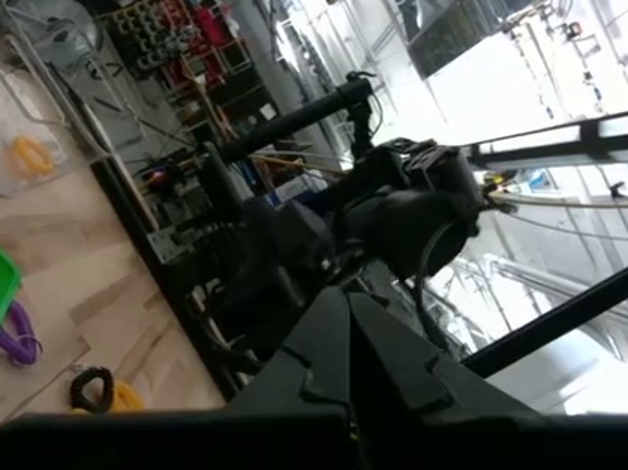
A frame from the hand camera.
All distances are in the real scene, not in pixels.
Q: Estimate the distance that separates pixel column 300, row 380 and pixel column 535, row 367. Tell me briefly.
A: Approximately 3.72 metres.
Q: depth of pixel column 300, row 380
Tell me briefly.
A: The depth is 0.07 metres.
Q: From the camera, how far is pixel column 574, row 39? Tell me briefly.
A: Estimated at 2.70 metres.
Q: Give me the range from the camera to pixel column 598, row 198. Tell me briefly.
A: I'd say 3.21 metres.
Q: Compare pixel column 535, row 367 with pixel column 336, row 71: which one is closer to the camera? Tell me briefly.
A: Pixel column 535, row 367 is nearer the lens.
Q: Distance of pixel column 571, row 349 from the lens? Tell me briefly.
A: Somewhere near 3.37 metres.
